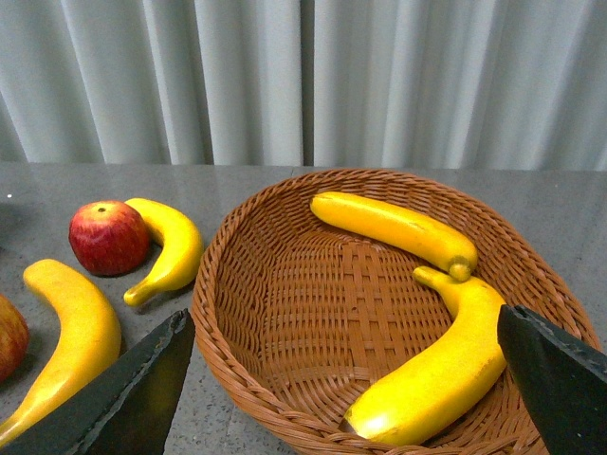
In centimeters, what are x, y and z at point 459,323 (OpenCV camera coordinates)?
(10.5, 6.2, 25.3)

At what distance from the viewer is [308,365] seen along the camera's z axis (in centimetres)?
27.0

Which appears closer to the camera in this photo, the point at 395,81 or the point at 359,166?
the point at 395,81

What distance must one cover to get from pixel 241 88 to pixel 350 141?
201 mm

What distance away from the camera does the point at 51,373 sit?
23.3 cm

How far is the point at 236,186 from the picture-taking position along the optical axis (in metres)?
0.565

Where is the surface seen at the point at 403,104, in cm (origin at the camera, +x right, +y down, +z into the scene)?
(15.6, -20.0, 59.1)

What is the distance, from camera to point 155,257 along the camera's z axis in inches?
15.78

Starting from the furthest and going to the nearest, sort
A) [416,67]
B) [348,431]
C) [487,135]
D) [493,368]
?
[487,135] → [416,67] → [493,368] → [348,431]

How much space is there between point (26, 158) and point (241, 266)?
1.878 ft

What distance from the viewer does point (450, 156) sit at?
0.640m

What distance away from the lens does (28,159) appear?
0.643 m

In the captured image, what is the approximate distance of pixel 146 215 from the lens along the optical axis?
40.2cm

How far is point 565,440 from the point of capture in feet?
0.260

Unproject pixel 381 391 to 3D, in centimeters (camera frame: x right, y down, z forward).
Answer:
(4.3, 8.9, 21.0)

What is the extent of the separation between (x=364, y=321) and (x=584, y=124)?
0.557m

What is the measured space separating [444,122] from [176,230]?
0.473m

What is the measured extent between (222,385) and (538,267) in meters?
0.239

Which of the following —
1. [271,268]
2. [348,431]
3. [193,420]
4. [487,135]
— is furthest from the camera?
[487,135]

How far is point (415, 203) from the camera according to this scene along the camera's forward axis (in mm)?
416

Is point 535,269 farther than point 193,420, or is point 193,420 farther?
point 535,269

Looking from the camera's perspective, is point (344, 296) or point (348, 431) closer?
point (348, 431)

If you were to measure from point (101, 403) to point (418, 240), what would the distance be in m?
0.321
